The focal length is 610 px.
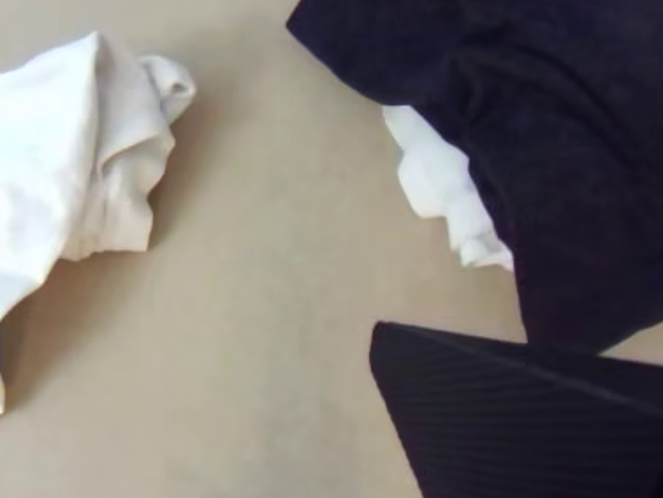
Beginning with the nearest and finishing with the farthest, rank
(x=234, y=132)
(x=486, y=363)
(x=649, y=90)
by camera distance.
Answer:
1. (x=486, y=363)
2. (x=649, y=90)
3. (x=234, y=132)

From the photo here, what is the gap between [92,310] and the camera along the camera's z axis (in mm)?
351

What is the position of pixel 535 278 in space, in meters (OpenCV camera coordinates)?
(0.096, 0.015, 0.273)

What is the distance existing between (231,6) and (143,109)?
0.118m

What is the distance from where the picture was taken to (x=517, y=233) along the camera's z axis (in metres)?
0.267

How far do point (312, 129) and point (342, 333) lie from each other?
0.403 feet

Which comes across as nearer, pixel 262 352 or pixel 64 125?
pixel 64 125

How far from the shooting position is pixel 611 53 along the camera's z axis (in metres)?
0.272

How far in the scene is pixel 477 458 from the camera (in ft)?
0.269

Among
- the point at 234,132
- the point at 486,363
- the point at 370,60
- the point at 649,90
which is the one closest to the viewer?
the point at 486,363

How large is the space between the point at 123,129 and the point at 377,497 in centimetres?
25.0

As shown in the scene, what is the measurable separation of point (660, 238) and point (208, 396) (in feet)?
0.853

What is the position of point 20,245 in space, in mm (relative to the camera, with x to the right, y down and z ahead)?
(-163, 1, 289)

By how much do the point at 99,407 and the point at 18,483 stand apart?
0.270 ft

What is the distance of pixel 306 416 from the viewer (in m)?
0.338

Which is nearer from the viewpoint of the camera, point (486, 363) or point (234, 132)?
point (486, 363)

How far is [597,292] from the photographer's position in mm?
273

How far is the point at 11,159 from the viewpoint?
28.5cm

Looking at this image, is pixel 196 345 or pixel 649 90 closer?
pixel 649 90

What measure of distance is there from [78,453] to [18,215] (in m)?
0.156

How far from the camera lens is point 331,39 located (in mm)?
341

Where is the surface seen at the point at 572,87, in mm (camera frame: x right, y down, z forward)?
(121, -74, 272)

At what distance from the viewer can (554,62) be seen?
0.918 feet
